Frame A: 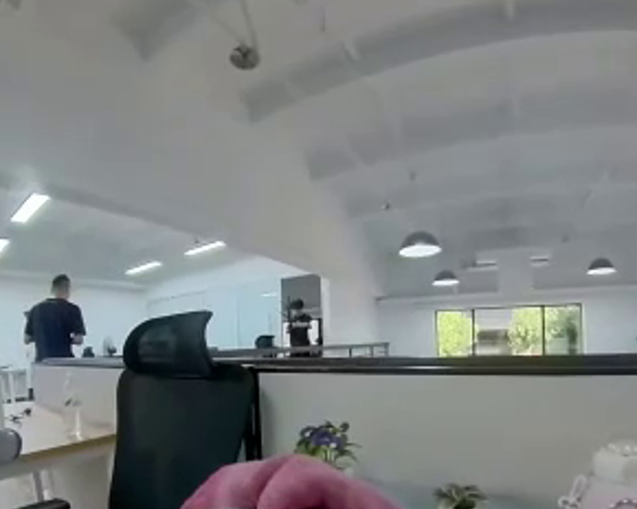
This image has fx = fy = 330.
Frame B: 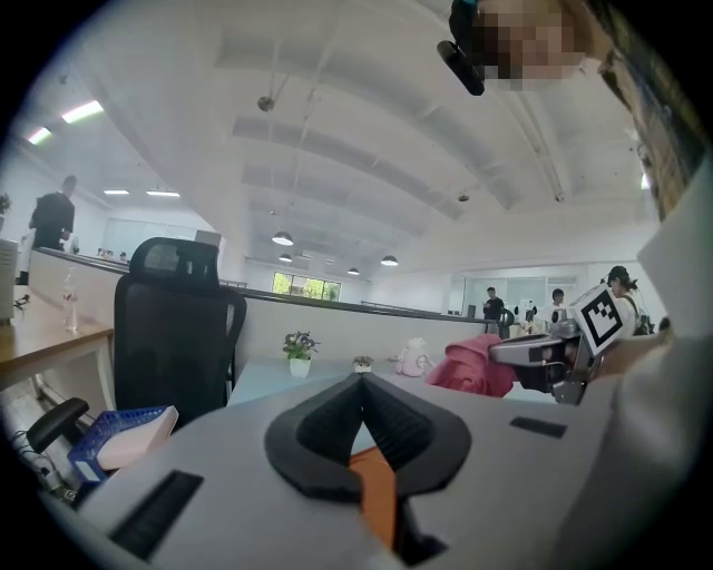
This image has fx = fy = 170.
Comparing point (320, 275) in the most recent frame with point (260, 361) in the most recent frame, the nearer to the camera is point (260, 361) in the most recent frame.
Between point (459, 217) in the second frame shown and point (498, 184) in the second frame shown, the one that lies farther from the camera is point (459, 217) in the second frame shown.
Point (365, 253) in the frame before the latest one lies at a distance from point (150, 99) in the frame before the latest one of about 4.22 m.
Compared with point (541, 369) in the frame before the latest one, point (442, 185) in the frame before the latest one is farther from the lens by 4.17 m.
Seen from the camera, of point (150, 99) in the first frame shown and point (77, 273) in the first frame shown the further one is point (77, 273) in the first frame shown.
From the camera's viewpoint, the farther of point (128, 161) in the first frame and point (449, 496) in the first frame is point (128, 161) in the first frame.
